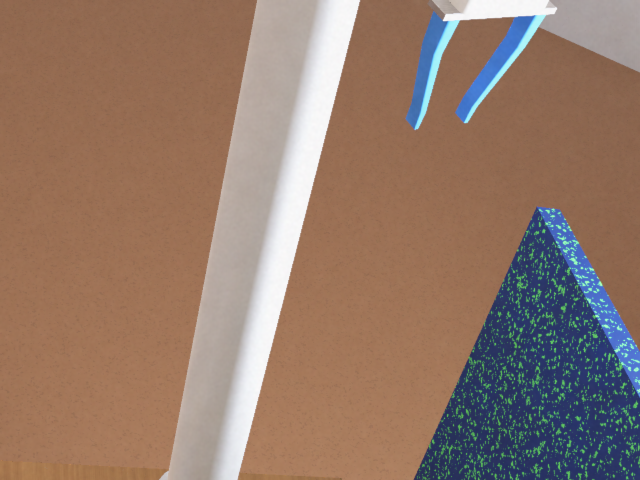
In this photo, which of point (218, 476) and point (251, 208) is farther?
point (218, 476)

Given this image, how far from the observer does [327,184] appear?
2680 millimetres

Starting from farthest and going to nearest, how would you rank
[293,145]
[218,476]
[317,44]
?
[218,476]
[293,145]
[317,44]

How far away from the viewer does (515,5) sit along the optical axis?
3.019ft

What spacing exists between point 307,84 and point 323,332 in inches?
67.34

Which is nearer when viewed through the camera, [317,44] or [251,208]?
[317,44]

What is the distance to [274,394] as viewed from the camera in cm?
209.5

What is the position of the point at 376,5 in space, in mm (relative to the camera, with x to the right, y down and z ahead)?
(160, -665, 3524)

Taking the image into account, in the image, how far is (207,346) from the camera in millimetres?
708

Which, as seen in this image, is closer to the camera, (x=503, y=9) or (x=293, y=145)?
(x=293, y=145)

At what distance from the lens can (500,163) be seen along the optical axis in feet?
9.740

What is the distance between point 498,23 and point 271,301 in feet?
10.188

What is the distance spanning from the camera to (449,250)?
8.533 feet

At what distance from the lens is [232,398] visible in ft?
2.401

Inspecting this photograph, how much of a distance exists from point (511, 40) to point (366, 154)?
185.3 cm

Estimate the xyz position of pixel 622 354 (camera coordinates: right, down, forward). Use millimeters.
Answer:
(202, 77, 831)

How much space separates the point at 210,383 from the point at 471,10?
13.76 inches

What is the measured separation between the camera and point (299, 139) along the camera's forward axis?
59.5 cm

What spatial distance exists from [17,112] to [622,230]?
1.378 m

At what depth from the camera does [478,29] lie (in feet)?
11.761

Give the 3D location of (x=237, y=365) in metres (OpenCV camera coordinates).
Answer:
(-0.047, 0.072, 0.711)

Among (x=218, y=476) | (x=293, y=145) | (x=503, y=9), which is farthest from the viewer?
(x=503, y=9)

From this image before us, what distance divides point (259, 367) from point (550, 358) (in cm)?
28.1
